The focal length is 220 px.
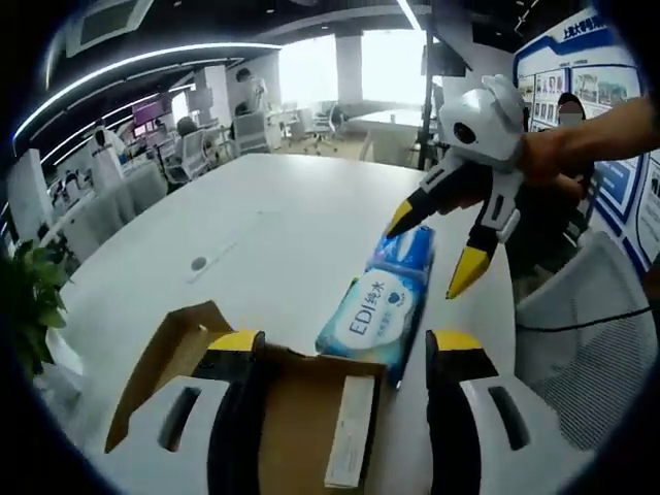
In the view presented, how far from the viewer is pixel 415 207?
0.23 metres

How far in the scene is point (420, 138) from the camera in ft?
2.96

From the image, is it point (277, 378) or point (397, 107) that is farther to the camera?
point (397, 107)

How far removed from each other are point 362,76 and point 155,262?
4814 mm

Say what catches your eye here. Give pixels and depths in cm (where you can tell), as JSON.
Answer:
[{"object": "white slip", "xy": [351, 433]}, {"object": "white table", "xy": [258, 238], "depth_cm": 45.2}]

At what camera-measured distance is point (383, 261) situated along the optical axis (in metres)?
0.31

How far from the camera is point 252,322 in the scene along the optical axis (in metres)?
0.29

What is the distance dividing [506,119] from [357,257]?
326 mm

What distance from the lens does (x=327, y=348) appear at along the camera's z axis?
0.726 feet

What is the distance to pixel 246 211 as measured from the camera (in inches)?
21.61

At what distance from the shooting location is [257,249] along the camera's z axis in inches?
16.78

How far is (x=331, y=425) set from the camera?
176 mm

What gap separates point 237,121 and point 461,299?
3.00 metres

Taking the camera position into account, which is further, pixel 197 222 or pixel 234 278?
pixel 197 222

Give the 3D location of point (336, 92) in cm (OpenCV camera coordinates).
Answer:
(-6.0, -317.9, 396.0)

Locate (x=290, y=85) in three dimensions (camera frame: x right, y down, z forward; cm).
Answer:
(-116.0, -364.0, 413.1)

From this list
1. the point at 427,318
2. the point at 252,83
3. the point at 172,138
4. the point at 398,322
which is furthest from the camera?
the point at 252,83

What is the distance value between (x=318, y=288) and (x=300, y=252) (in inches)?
3.87
